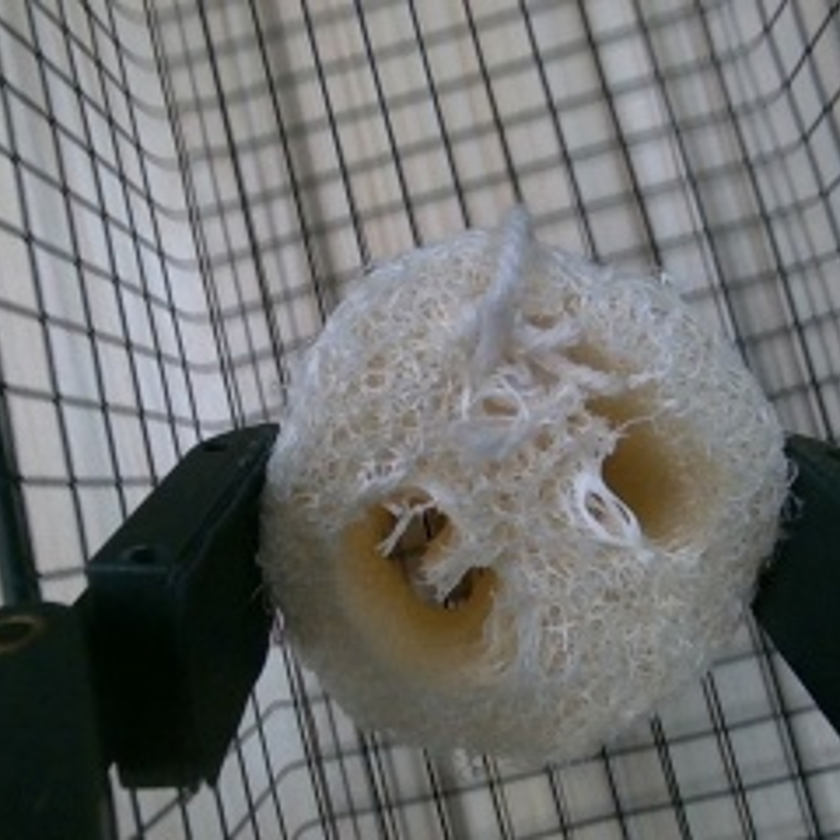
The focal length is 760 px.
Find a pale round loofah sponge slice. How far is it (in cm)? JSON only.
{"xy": [526, 481], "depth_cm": 7.2}
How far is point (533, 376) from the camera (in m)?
0.07
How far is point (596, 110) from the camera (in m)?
0.18
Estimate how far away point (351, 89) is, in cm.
18.2
